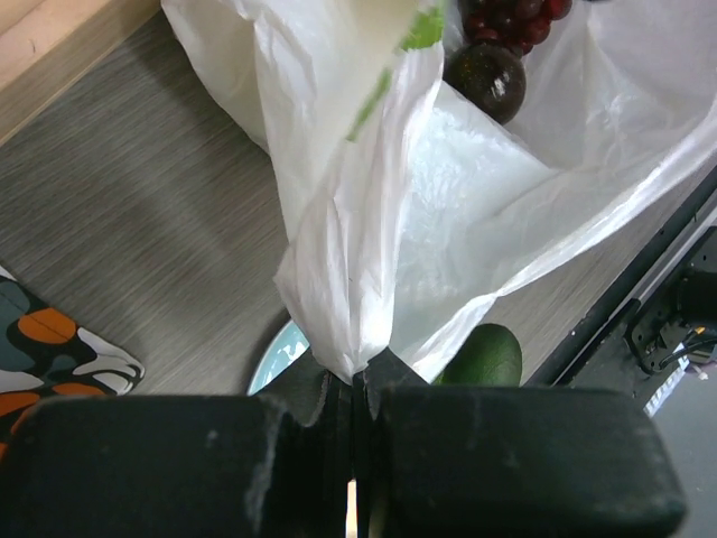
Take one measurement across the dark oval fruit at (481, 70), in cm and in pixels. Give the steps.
Real size: about 5.7 cm
Endpoints: (460, 53), (521, 102)
Size in the image = sqrt((521 - 460)^2 + (102 - 53)^2) = 78 px
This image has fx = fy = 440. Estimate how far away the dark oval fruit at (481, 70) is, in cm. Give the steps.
Distance = focal length * real size / size in the image = 440 * 5.7 / 78 = 32.2 cm
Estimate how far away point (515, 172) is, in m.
0.26
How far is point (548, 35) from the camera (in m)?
0.34
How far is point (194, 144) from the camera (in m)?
0.28
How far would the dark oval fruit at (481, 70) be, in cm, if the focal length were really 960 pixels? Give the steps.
Distance = focal length * real size / size in the image = 960 * 5.7 / 78 = 70.2 cm
